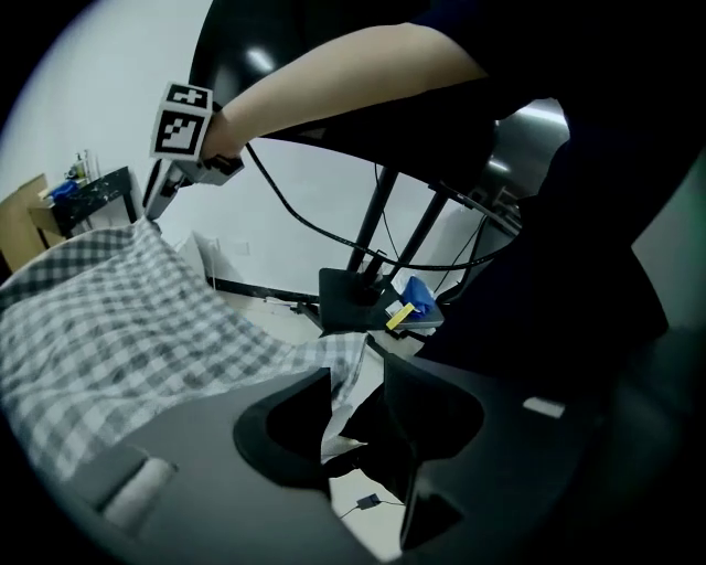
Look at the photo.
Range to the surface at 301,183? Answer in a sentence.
The camera is 0.647 m from the surface at 301,183.
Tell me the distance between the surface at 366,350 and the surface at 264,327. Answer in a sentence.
I'd say 0.688 m.
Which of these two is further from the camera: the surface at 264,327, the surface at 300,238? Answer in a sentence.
The surface at 264,327 lies farther out.
